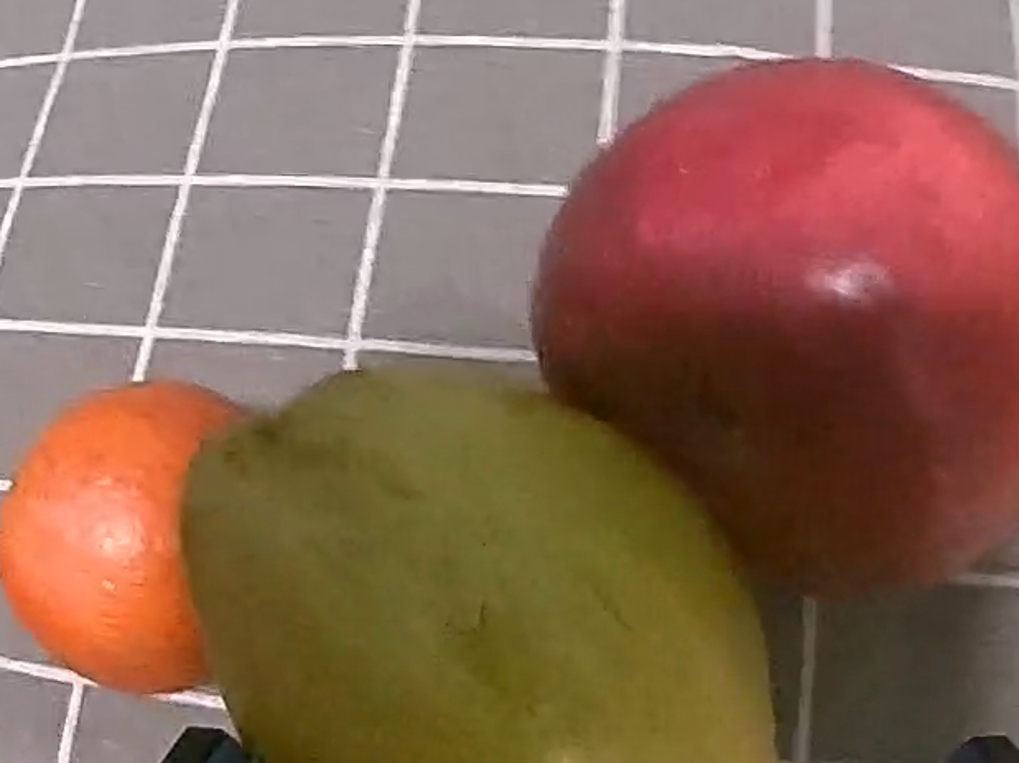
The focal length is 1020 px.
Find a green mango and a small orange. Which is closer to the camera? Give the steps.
Green mango: pixel (483, 648), depth: about 9.3 cm
Small orange: pixel (104, 541), depth: about 12.3 cm
Depths: 9.3 < 12.3
Closer to the camera: green mango
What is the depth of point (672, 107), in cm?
11.9
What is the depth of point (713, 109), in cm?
11.5
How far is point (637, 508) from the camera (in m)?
0.104
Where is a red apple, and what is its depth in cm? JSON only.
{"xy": [812, 319], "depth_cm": 10.6}
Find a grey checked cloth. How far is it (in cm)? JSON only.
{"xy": [474, 48], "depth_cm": 18.4}
